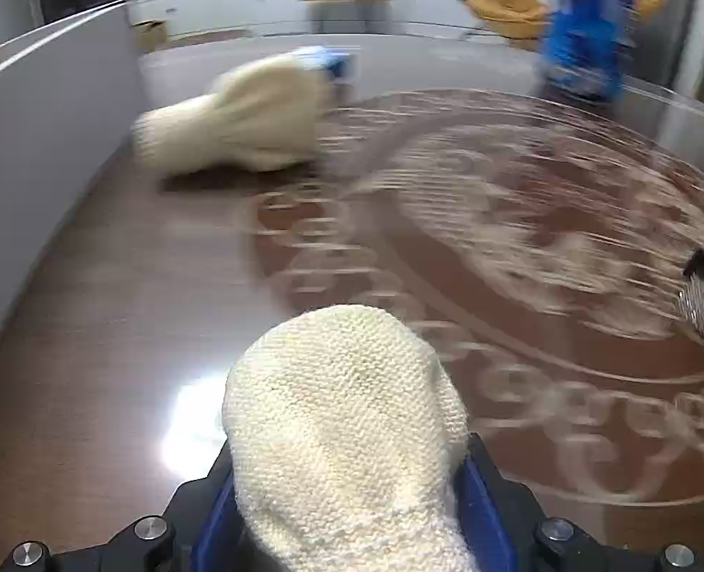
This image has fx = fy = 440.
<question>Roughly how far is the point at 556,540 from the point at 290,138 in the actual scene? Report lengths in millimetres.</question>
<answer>224 mm</answer>
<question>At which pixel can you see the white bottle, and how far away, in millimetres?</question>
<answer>not found</answer>
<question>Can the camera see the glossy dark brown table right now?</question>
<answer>yes</answer>
